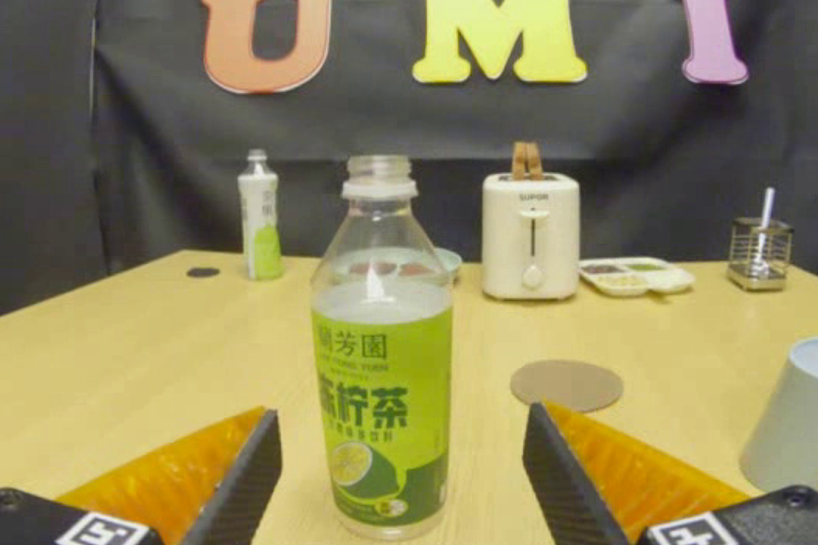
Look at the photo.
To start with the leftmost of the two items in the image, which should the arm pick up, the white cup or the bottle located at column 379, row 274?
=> The bottle.
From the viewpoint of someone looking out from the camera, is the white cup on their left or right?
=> Right.
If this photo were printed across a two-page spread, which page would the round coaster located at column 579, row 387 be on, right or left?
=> Right.
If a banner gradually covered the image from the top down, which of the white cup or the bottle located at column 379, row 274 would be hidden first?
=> The bottle.
